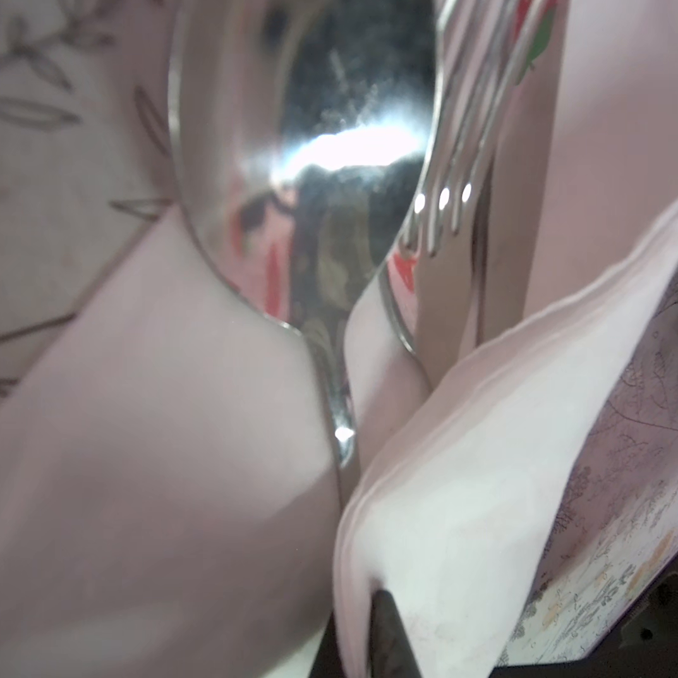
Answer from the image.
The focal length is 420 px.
If this photo were flipped horizontally, left to right, would the fork at (474,103) be on the left or right side of the shiny spoon at (302,103)?
A. right
B. left
-> B
Relative to the fork at (474,103), is steering to the right a move toward or away from it?
A. toward
B. away from
-> A
